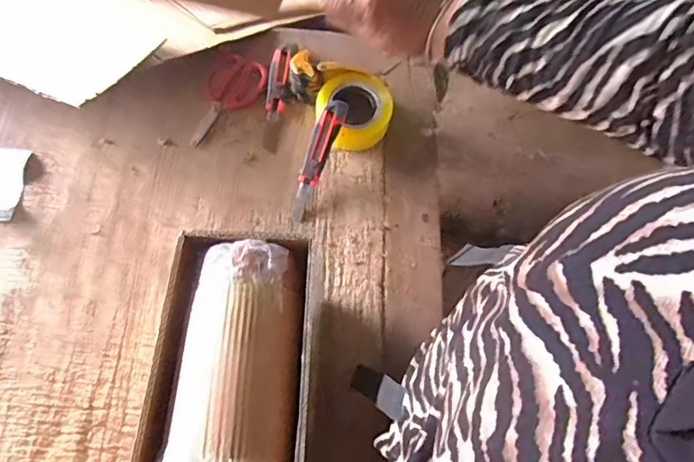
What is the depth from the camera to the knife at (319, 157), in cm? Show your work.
Edges: (343, 101), (291, 227)
Real span across the view ≈ 22.0 cm
Apparent span = √((343 − 291)² + (227 − 101)²) = 136 px
Focal length ≈ 520 px
Depth = focal length × real span ÷ apparent span = 520 × 22.0 ÷ 136 = 84.1 cm
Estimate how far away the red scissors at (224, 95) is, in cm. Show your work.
Edges: (191, 139), (267, 80)
Real span across the view ≈ 16.6 cm
Apparent span = √((267 − 191)² + (139 − 80)²) = 96 px
Depth = focal length × real span ÷ apparent span = 520 × 16.6 ÷ 96 = 89.9 cm
